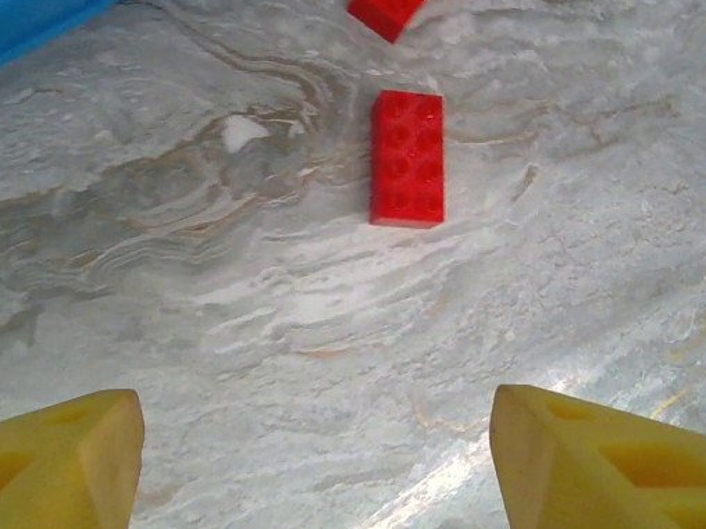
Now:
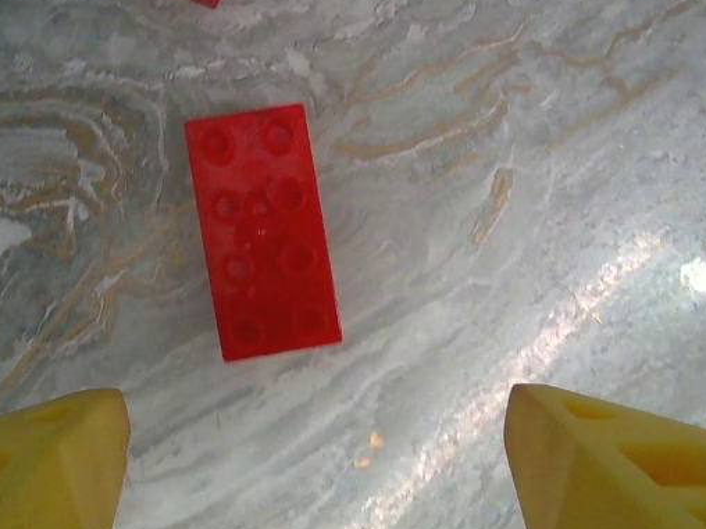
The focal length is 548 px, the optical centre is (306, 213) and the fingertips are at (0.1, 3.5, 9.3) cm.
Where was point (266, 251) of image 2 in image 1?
[413, 164]
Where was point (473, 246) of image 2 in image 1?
[510, 202]
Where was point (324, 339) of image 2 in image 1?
[436, 217]
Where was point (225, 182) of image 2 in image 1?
[397, 124]
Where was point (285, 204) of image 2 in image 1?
[426, 143]
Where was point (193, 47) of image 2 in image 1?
[378, 61]
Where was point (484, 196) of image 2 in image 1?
[520, 177]
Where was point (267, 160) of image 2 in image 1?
[420, 120]
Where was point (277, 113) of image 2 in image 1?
[429, 97]
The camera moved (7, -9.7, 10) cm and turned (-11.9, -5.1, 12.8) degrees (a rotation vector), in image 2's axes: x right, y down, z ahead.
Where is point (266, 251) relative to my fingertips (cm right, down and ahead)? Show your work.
Same point in image 1: (413, 164)
Lens distortion: small
Corrected for the turn = (413, 164) rotated by (11.9, 5.1, -12.8) degrees = (443, 14)
Shift in y = 14 - 251 = -237 px
Pixels from centre = 14 - 213 = -199 px
Depth = (focal length · move down - pixels from centre · move ahead) / shift = (548 · (-9.7) - (-199) · 10) / (-237) = (-5315.6 - (-1990)) / (-237) = -3325.6 / (-237) = 14.0 cm
Right of the camera = (x - centre x) · depth / focal length = (266 - 306) · 14.0 / 548 = -1.0 cm
Down from the camera = (y - centre y) · depth / focal length = (251 - 213) · 14.0 / 548 = 1.0 cm
Offset = (right, down, depth) - fingertips = (-1.0, 1.0, 14.0) - (0.1, 3.5, 9.3) = (-1.1, -2.5, 4.7) cm
Between the fingers? no
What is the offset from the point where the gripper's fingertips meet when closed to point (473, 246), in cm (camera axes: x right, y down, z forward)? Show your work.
Same point in image 1: (510, 202)
Lens distortion: small
Corrected for the turn = (510, 202) rotated by (11.9, 5.1, -12.8) degrees = (554, 29)
Shift in y = 29 - 246 = -217 px
Pixels from centre = 29 - 213 = -184 px
Depth = (focal length · move down - pixels from centre · move ahead) / shift = (548 · (-9.7) - (-184) · 10) / (-217) = (-5315.6 - (-1840)) / (-217) = -3475.6 / (-217) = 16.0 cm
Right of the camera = (x - centre x) · depth / focal length = (473 - 306) · 16.0 / 548 = 4.9 cm
Down from the camera = (y - centre y) · depth / focal length = (246 - 213) · 16.0 / 548 = 1.0 cm
Offset = (right, down, depth) - fingertips = (4.9, 1.0, 16.0) - (0.1, 3.5, 9.3) = (4.8, -2.5, 6.7) cm
Between the fingers? no
